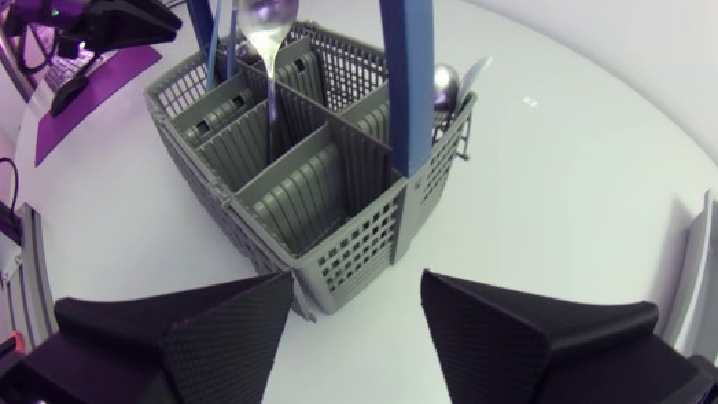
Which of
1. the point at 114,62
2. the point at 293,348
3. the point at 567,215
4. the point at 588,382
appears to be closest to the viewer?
the point at 588,382

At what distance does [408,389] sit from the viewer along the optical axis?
0.191 m

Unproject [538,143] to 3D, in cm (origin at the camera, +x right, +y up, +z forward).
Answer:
(20.6, 6.6, 31.2)

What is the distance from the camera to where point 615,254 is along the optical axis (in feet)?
0.757

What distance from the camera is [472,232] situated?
0.840 feet

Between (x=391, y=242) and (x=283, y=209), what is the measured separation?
0.076 metres

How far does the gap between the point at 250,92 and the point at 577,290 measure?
33.9cm

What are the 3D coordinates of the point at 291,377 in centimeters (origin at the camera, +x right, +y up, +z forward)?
(-4.9, -12.8, 19.9)

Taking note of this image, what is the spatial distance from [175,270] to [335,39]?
25.1 centimetres

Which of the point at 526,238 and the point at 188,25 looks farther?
the point at 188,25

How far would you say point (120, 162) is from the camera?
32.8 cm

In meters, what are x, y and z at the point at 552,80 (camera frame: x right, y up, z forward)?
(0.295, 0.184, 0.383)

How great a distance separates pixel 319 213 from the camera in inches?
9.26

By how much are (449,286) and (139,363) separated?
86mm

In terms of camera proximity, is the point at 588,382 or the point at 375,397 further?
the point at 375,397

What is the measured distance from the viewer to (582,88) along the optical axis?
0.376 meters

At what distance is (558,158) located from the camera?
29.9 centimetres

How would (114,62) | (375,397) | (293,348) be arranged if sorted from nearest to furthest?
(375,397) → (293,348) → (114,62)

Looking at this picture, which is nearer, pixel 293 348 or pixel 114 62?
pixel 293 348

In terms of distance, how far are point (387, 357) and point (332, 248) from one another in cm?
11.0

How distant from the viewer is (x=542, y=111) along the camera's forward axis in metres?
0.342

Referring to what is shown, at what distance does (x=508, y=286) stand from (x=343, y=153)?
167 mm

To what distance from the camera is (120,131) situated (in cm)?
36.4
